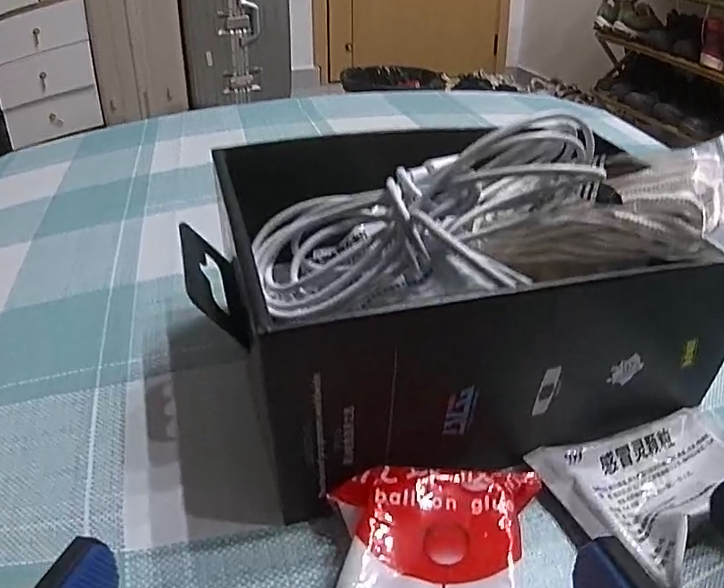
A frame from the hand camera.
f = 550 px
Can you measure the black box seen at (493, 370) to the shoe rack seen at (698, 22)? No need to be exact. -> 68 inches
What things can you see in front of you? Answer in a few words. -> Open box, bundled cables, two packets, checked tablecloth, shoe rack
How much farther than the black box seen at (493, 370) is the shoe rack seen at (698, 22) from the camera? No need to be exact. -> 44 inches
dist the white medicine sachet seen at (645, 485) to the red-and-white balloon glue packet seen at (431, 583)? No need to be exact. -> 3 inches
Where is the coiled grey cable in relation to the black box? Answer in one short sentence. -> The coiled grey cable is in the black box.
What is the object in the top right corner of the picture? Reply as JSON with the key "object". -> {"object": "shoe rack"}
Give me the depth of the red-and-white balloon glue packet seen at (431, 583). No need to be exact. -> 5 inches
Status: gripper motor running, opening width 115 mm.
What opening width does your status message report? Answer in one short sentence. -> The reported opening width is 115 mm.
